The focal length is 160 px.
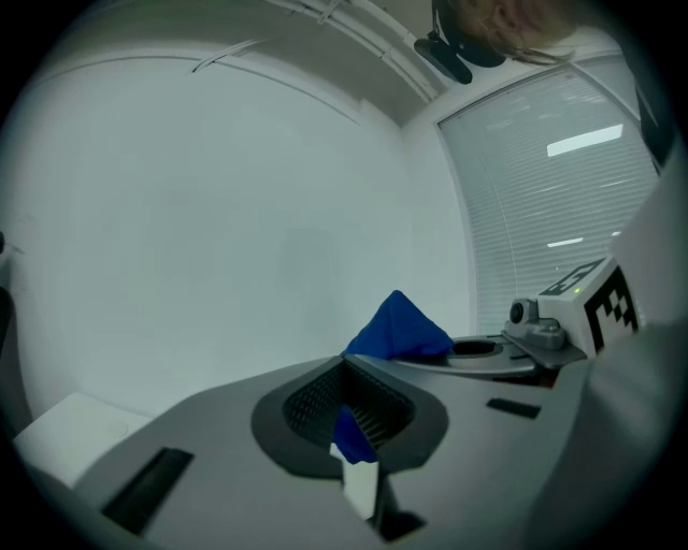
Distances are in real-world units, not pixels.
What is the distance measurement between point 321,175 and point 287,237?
306 mm

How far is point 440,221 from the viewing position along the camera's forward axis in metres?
0.687

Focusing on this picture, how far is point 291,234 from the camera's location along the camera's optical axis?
476 mm

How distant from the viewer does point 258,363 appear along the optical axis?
36.6cm

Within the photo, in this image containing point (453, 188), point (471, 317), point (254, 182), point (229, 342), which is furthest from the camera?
point (453, 188)

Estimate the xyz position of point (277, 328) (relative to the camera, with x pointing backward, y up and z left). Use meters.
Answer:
(-0.413, -0.145, 0.183)

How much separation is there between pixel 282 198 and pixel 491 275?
2.650 feet

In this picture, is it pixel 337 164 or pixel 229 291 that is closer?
pixel 229 291

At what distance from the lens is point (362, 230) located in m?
0.636

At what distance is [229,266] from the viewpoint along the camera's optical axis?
367 mm

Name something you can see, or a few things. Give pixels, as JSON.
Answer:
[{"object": "cloth", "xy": [400, 328]}]

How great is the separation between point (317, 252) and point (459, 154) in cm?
87.3

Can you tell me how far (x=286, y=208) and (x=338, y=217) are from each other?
0.190m

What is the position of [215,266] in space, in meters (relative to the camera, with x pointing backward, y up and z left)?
(-0.347, 0.021, 0.327)

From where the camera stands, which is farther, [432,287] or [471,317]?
[432,287]

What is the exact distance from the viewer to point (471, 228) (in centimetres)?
58.2

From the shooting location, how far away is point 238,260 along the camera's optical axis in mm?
382

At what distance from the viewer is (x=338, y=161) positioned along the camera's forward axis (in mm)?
626
